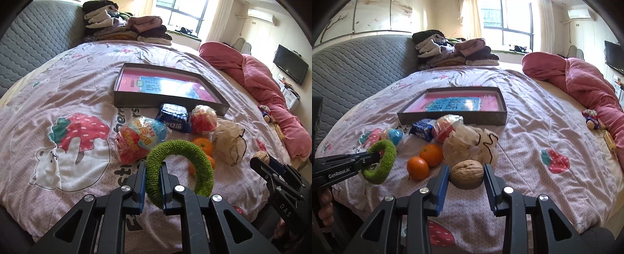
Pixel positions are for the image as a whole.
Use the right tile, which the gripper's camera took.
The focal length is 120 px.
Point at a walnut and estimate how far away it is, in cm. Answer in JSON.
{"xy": [467, 174], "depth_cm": 10.5}
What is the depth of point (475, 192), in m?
0.161
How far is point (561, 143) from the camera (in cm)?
21.2
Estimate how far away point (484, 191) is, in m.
0.160
